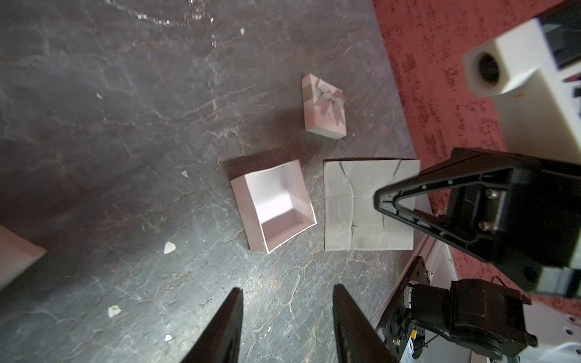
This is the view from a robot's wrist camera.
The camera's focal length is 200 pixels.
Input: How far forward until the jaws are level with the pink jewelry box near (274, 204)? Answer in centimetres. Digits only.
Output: 14
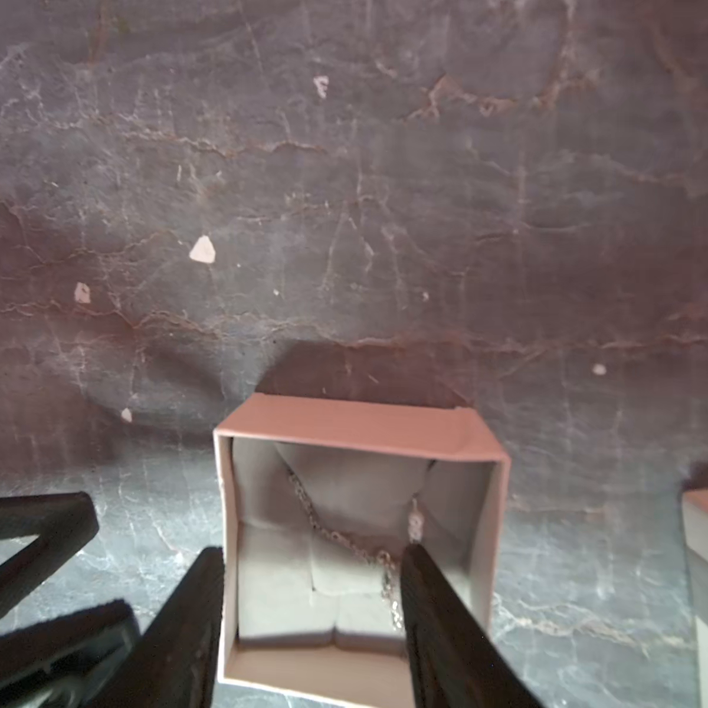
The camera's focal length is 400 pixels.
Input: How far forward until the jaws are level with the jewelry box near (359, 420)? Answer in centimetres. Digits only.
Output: 3
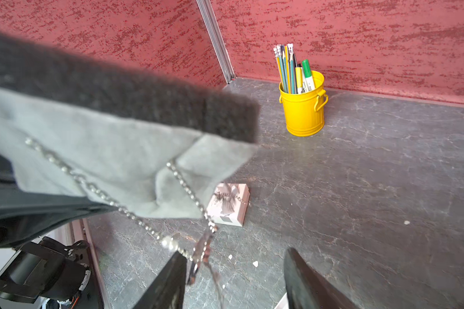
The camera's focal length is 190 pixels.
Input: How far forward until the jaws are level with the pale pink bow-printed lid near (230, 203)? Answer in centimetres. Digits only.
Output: 23
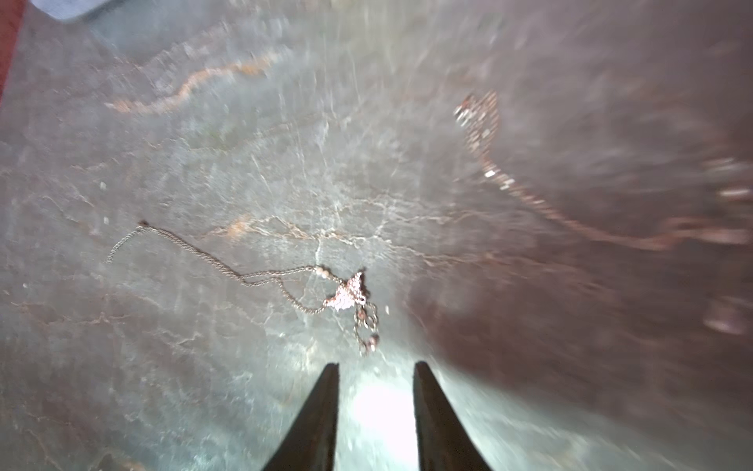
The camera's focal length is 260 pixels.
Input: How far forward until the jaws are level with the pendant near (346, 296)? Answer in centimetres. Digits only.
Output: 5
